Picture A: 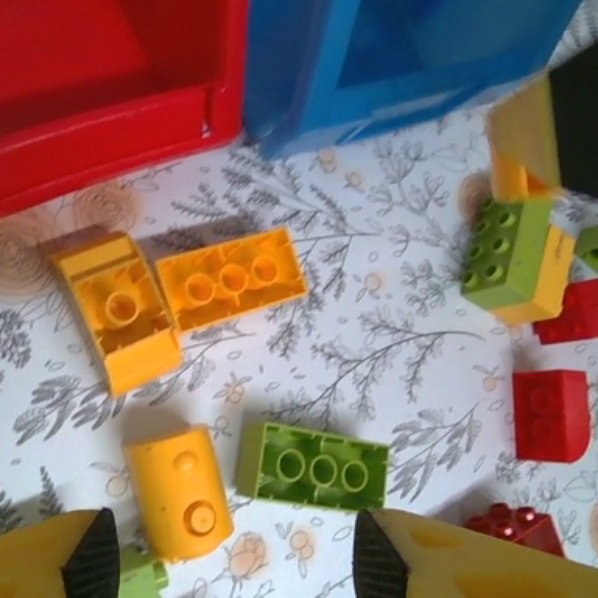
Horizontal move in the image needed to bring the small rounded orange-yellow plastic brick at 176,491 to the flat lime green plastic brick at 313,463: right.
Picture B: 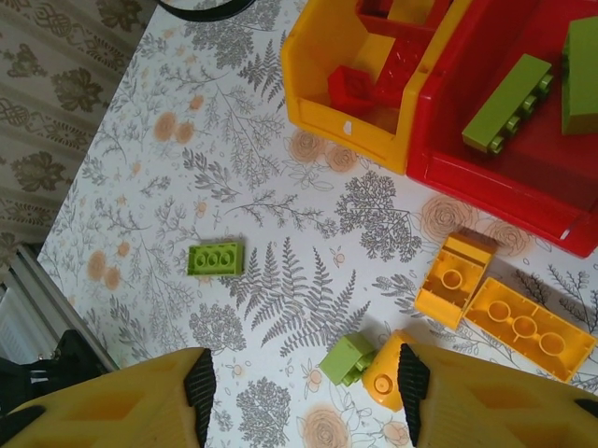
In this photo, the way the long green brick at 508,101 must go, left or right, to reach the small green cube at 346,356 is left.
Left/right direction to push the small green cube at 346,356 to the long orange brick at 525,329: right.
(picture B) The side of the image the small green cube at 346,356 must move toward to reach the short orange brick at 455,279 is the right.
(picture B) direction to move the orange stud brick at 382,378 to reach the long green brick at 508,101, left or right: right
